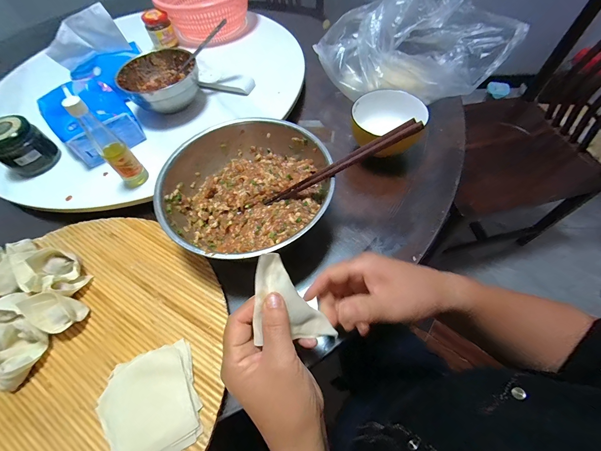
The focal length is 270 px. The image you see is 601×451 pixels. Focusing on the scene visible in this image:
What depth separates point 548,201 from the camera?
0.999 metres

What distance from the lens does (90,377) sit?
0.299m

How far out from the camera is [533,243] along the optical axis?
1161 mm

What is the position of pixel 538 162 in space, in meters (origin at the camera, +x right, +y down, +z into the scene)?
(0.844, -0.224, 0.960)

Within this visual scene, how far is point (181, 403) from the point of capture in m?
0.273

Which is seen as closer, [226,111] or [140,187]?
[140,187]

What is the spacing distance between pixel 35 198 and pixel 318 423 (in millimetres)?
512

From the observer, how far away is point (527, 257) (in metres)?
1.144

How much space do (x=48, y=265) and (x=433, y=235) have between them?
0.507m

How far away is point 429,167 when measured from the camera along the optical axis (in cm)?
44.4

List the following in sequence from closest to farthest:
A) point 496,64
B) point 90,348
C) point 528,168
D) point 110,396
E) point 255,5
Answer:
point 110,396 < point 90,348 < point 496,64 < point 528,168 < point 255,5

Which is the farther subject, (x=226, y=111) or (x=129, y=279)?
(x=226, y=111)

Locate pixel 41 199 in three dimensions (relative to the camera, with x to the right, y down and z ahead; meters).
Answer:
(-0.399, -0.040, 0.417)

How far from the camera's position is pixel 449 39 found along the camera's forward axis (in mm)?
550

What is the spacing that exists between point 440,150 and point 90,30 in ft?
2.054

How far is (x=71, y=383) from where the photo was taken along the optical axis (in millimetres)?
297

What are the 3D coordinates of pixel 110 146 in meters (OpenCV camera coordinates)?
(-0.258, -0.108, 0.368)

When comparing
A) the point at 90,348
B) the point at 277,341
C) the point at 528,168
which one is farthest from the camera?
the point at 528,168

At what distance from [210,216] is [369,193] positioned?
0.244 meters

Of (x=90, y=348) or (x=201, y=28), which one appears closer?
(x=90, y=348)

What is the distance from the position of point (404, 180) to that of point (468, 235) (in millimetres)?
885

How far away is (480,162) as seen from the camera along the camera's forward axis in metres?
1.108

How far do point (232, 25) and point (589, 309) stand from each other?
158.3 centimetres
